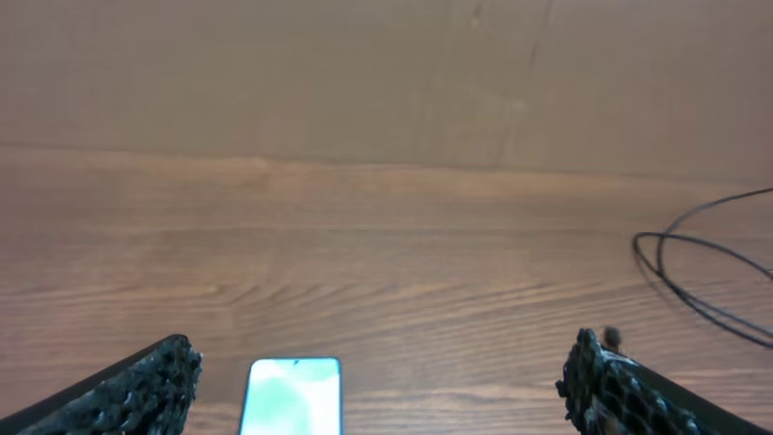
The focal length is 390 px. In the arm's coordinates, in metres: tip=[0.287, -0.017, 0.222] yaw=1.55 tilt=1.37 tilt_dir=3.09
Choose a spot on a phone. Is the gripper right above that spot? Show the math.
Phone: pixel (292, 394)
Going straight down, the gripper lands: below the picture
Offset right in the picture ≈ -0.041 m
Offset up in the picture ≈ 0.104 m
Picture right, in the arm's axes = (cos(yaw), sin(yaw)) = (cos(1.55), sin(1.55)) = (0.021, 1.000)
Picture up, in the arm's axes = (-sin(yaw), cos(yaw)) = (-1.000, 0.021)
Move = offset right × picture right + offset up × picture up = -0.041 × (0.021, 1.000) + 0.104 × (-1.000, 0.021) = (-0.105, -0.039) m
New position = tip + move = (0.287, -0.017) + (-0.105, -0.039) = (0.182, -0.056) m
Distance to move = √((-0.105)² + (-0.039)²) = 0.112 m
Lined up (within 0.02 m)? 0.112 ≥ 0.02, so no
